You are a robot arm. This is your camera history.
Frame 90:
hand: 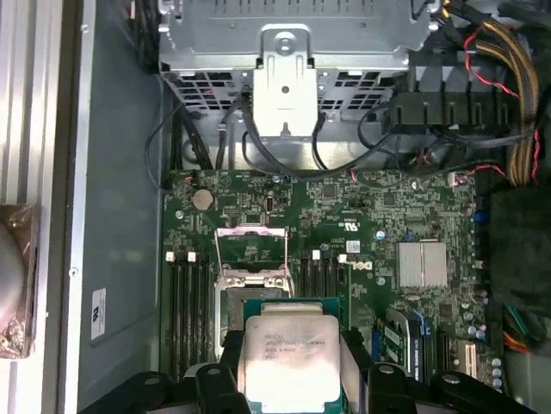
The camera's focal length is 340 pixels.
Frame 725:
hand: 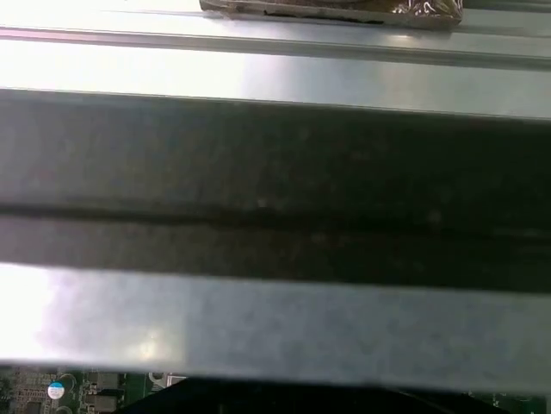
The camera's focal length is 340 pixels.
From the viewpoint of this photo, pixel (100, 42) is 21.0cm away.
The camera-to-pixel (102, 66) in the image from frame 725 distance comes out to 20.8cm.
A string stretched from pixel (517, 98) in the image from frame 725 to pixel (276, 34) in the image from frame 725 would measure 15.7cm.
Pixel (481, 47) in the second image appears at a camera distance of 21.5cm.
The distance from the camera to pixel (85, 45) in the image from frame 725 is 21.0cm.
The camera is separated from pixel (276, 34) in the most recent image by 21.2cm.
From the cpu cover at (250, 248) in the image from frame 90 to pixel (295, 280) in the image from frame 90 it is 5.2cm.
